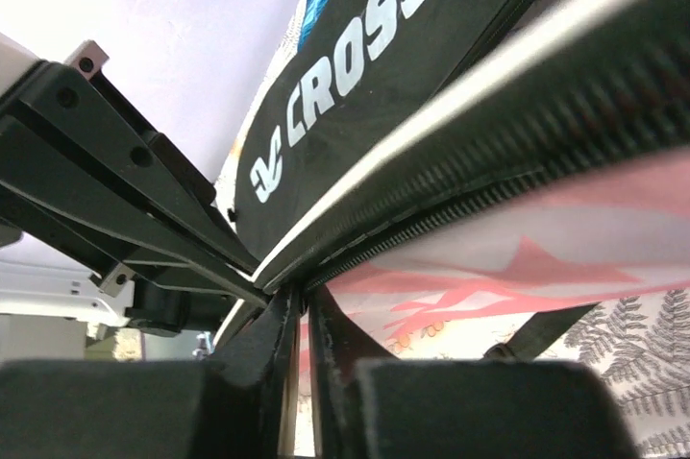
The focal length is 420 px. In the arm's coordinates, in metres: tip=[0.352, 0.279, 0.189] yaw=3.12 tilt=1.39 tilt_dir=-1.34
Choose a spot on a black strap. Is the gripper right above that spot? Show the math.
Black strap: pixel (548, 325)
Going straight down, the gripper lands at: (556, 329)
Gap right in the picture ≈ -0.005 m
Gap up in the picture ≈ 0.003 m
Picture right, in the arm's axes = (cos(yaw), sin(yaw)) = (cos(3.12), sin(3.12)) = (-1.000, 0.022)
Picture up, in the arm's axes = (-sin(yaw), cos(yaw)) = (-0.022, -1.000)
Move = gap right × picture right + gap up × picture up = -0.005 × (-1.000, 0.022) + 0.003 × (-0.022, -1.000) = (0.005, -0.003) m
Target = tip + move = (0.352, 0.279) + (0.005, -0.003) = (0.357, 0.276) m
Length of the move = √(0.005² + (-0.003)²) = 0.006 m
Lined up (within 0.02 m)? 0.006 < 0.02, so yes
